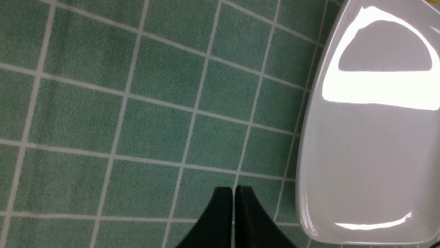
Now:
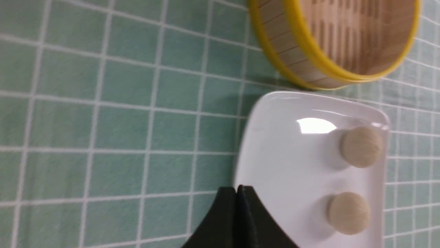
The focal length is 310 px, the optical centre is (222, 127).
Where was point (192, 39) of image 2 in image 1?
out of view
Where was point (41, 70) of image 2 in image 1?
out of view
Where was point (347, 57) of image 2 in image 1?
out of view
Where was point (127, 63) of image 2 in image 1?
out of view
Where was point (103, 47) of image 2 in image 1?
out of view
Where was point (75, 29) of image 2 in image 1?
out of view
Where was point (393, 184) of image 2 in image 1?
out of view
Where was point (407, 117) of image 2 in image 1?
out of view
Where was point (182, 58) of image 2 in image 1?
out of view
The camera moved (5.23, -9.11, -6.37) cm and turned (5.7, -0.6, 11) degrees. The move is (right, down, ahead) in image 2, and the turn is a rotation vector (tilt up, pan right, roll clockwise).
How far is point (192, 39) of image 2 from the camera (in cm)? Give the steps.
Match in image 1: out of view, so can't triangulate
Depth by eye ≈ 30.0 cm
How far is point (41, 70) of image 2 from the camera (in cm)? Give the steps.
Match in image 1: out of view, so can't triangulate
Depth by eye ≈ 23.7 cm
